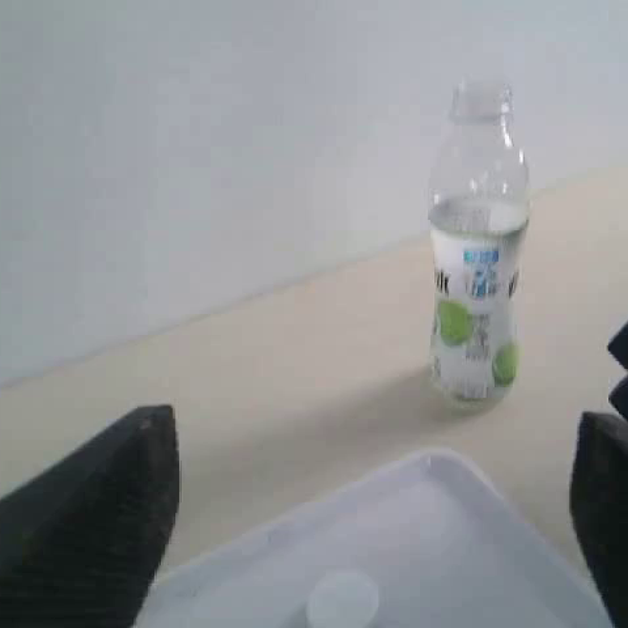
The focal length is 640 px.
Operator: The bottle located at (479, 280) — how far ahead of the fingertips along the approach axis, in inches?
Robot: 10.3 in.
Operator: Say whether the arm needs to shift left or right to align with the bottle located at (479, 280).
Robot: Right, that's it.
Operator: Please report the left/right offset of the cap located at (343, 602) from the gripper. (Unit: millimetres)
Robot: I'd say 18 mm left.
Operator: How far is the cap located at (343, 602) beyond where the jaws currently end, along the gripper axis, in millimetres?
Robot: It's 160 mm.
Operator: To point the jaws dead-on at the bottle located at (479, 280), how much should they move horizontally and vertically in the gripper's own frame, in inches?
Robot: You'd move 2.4 in right and 2.4 in down.
